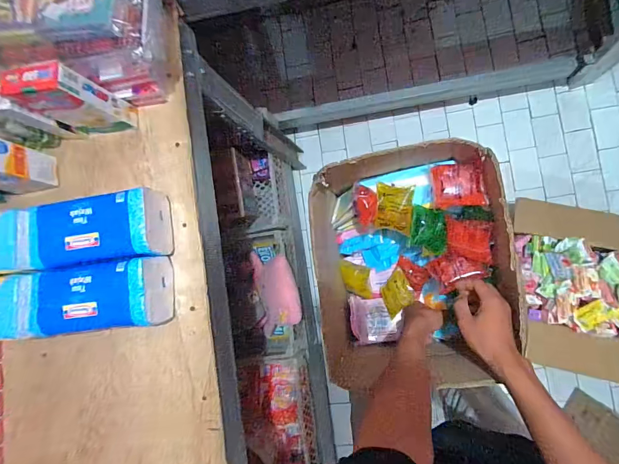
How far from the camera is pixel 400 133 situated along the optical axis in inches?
51.35

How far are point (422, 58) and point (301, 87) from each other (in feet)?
1.61

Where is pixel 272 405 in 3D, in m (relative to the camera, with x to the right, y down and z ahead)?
(-0.112, 0.555, 1.128)

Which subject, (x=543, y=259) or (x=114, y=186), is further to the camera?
(x=543, y=259)

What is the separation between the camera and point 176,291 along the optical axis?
0.59 m

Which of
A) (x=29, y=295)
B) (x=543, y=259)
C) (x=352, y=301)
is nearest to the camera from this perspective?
(x=29, y=295)

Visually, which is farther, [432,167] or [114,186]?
[114,186]

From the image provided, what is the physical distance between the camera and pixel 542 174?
115.2cm

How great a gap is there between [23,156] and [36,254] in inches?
6.45

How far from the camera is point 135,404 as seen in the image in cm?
59.2

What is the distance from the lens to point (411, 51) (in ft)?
4.28

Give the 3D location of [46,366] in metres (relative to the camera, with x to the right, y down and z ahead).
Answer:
(-0.439, 0.227, 0.644)

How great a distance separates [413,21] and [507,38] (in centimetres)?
35.4

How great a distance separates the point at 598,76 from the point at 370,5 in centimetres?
85.4

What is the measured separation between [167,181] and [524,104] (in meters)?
1.21

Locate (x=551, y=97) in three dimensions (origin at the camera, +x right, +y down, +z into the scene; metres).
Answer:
(0.868, -0.480, 1.148)

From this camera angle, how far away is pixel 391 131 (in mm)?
1316

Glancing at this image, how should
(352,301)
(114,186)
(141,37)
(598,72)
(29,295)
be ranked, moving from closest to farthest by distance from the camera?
(141,37)
(29,295)
(114,186)
(352,301)
(598,72)

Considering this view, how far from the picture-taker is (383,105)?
131.3 centimetres

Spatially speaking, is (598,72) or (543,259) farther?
(598,72)

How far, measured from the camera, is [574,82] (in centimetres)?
112.2

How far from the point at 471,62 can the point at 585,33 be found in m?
0.36

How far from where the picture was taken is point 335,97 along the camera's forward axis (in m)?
1.41
